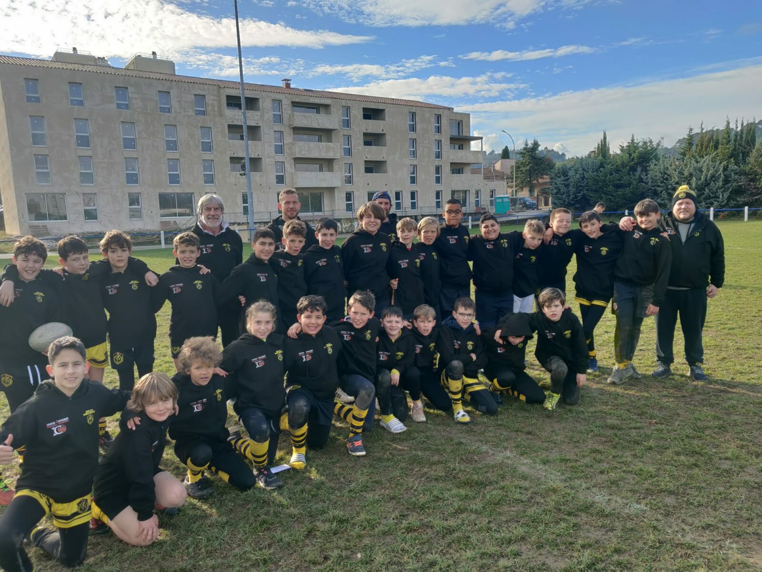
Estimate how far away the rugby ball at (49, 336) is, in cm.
389.6
